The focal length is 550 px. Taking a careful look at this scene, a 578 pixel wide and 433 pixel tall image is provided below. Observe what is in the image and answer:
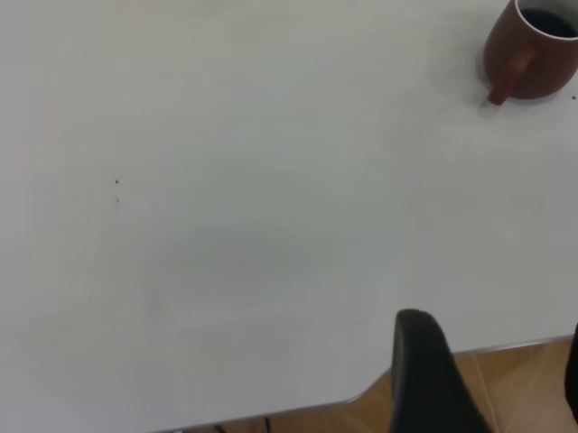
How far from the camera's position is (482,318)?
479mm

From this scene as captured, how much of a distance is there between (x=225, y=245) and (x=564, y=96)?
1.255 ft

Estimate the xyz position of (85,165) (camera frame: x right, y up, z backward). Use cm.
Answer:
(-20.3, 5.6, -54.0)

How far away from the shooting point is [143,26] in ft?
2.011

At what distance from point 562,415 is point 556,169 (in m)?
1.083

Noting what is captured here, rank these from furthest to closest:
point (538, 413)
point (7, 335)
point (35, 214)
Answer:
point (538, 413)
point (35, 214)
point (7, 335)

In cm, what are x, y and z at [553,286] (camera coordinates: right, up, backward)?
(22.7, -5.6, -49.2)

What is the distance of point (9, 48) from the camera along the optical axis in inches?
23.57

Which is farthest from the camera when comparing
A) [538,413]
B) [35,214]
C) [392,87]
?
[538,413]

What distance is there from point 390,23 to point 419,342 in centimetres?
57.3

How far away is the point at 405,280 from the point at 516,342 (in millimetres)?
104

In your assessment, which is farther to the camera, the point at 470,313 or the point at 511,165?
the point at 511,165

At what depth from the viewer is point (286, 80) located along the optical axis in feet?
1.915

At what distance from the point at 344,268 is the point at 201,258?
0.129 meters

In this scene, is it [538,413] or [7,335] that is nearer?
[7,335]

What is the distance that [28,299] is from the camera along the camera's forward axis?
48.3 cm

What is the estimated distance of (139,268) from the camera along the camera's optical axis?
1.628ft

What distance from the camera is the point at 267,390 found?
45.3 cm

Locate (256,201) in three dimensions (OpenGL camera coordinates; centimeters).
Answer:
(-3.7, 2.1, -52.5)

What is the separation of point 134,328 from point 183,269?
6.5 cm

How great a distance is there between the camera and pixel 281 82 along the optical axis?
583mm

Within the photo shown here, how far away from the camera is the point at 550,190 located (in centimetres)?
53.1

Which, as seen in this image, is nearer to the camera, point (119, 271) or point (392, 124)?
point (119, 271)
